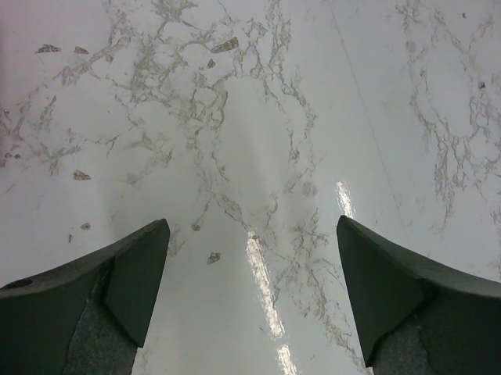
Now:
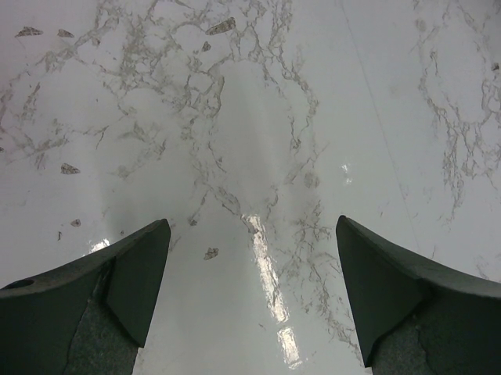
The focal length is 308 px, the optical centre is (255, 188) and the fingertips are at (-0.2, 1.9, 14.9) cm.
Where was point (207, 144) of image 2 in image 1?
[211, 154]
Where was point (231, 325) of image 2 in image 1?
[231, 328]
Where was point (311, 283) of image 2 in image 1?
[309, 288]
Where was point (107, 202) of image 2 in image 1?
[116, 207]
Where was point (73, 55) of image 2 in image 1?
[88, 70]
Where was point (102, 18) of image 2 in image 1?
[116, 37]
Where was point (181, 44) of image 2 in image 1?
[187, 61]
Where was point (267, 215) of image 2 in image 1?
[267, 221]
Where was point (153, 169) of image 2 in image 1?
[160, 177]
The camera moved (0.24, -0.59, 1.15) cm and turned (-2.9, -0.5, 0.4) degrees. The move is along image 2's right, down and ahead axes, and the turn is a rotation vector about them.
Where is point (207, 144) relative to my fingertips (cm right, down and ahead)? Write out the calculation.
In image 1: (211, 154)
Lens distortion: small
With the camera's turn undone = (211, 154) rotated by (2.9, 0.5, -0.4) degrees = (213, 138)
Disparity in x = 213 - 207 = 6 px, too small to triangulate
Depth ≈ 21.6 cm
Right of the camera = (x - centre x) · depth / focal length = (207 - 255) · 21.6 / 308 = -3.4 cm
Down from the camera = (y - centre y) · depth / focal length = (144 - 188) · 21.6 / 308 = -3.1 cm
From the fingertips = (right, down, depth) - fingertips = (-3.4, -3.1, 21.6) - (-0.2, 1.9, 14.9) = (-3.2, -5.0, 6.7) cm
If I closed now, would that point be between the fingertips? no
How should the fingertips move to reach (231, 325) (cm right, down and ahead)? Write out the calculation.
In image 1: (231, 328)
Lens distortion: small
With the camera's turn undone = (231, 328) rotated by (2.9, 0.5, -0.4) degrees = (235, 310)
Disparity in y = 310 - 325 = -15 px
Pixels from centre = 310 - 188 = 122 px
Depth = (focal length · move down - pixels from centre · move ahead) / disparity = (308 · (-0.59) - 122 · 1.15) / (-15) = (-181.72 - 140.3) / (-15) = -322.02 / (-15) = 21.5 cm
Right of the camera = (x - centre x) · depth / focal length = (231 - 255) · 21.5 / 308 = -1.7 cm
Down from the camera = (y - centre y) · depth / focal length = (325 - 188) · 21.5 / 308 = 9.6 cm
From the fingertips = (right, down, depth) - fingertips = (-1.7, 9.6, 21.5) - (-0.2, 1.9, 14.9) = (-1.5, 7.7, 6.6) cm
If I closed now, would that point be between the fingertips? no
